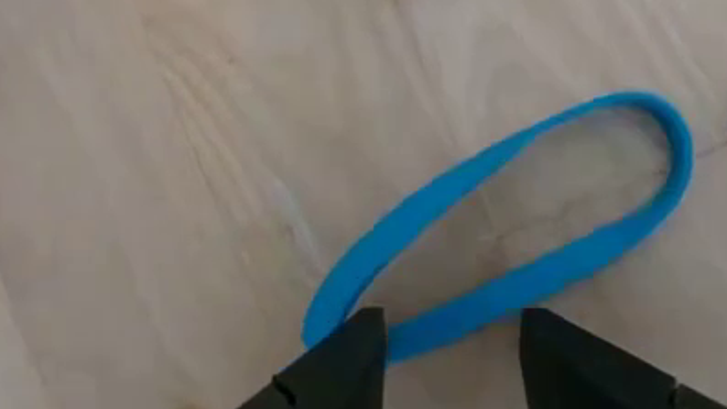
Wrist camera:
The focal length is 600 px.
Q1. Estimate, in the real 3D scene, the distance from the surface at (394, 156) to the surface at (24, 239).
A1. Around 6 centimeters, point to point.

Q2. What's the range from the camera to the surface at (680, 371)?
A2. Roughly 9 centimeters.

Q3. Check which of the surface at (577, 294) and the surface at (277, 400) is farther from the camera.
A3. the surface at (577, 294)

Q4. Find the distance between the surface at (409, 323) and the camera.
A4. The camera is 9 centimeters from the surface at (409, 323).

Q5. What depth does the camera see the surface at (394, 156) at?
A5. Around 9 centimeters.

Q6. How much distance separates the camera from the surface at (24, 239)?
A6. Looks like 10 centimeters.

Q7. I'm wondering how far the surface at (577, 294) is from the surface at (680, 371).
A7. Around 2 centimeters.

